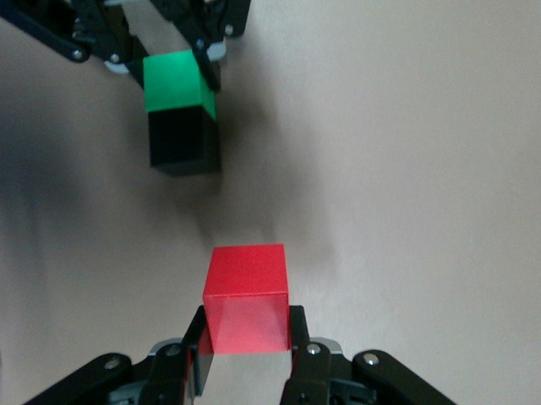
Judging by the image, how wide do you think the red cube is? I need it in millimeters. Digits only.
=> 33
